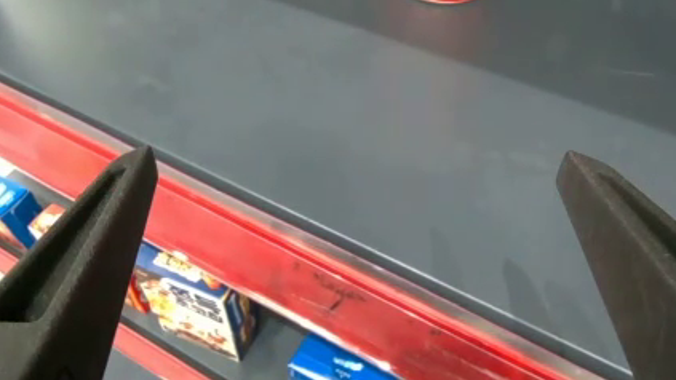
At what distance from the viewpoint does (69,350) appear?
0.256 feet

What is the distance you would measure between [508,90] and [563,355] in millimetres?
162

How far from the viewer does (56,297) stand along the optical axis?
79mm

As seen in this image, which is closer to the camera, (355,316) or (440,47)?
(355,316)

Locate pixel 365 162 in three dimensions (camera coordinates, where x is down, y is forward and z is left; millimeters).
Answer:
(-15, 279, -14)

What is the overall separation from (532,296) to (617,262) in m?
0.15

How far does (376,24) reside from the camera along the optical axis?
349 millimetres

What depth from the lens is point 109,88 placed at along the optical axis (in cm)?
29.7

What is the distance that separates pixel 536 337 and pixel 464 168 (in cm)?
9.5

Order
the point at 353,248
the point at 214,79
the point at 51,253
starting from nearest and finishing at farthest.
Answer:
the point at 51,253 → the point at 353,248 → the point at 214,79

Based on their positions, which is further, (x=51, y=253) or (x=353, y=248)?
(x=353, y=248)

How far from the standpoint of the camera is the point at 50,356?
2.83 inches

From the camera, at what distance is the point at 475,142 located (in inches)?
11.49

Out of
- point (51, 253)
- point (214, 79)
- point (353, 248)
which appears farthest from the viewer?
point (214, 79)

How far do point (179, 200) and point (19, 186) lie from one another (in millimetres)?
483

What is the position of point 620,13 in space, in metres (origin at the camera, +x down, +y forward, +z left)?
(-0.124, 0.365, -0.197)

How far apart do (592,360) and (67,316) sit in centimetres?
21.1

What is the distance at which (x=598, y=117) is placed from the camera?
1.012ft

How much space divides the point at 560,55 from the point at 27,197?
61.7 cm

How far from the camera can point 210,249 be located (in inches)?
11.32

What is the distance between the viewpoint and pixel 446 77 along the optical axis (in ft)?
1.06

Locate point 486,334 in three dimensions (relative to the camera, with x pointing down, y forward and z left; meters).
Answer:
(0.062, 0.226, -0.063)

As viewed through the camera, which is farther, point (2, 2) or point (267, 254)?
point (2, 2)
